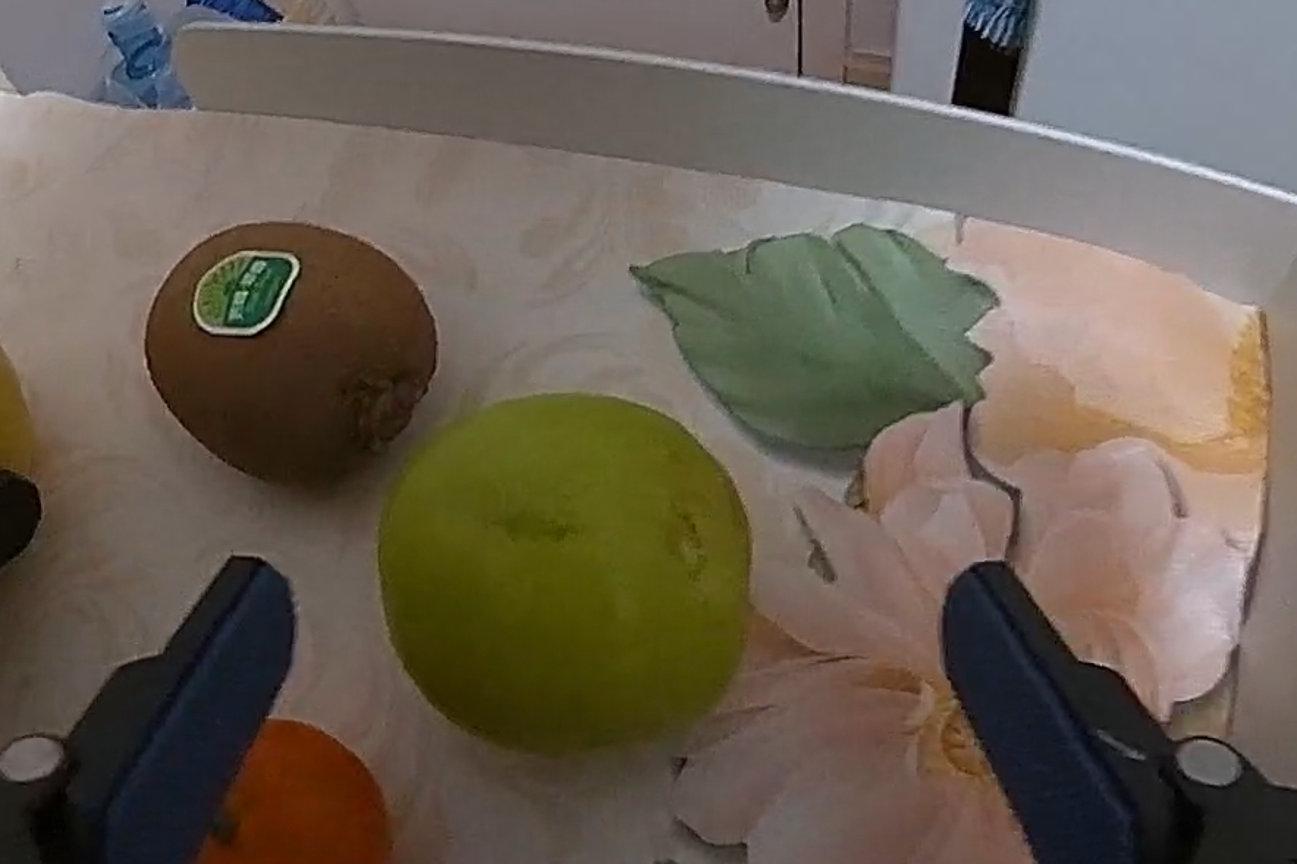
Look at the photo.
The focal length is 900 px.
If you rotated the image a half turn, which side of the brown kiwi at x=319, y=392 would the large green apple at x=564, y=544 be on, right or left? Left.
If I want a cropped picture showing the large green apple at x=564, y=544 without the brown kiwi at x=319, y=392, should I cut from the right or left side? Left.
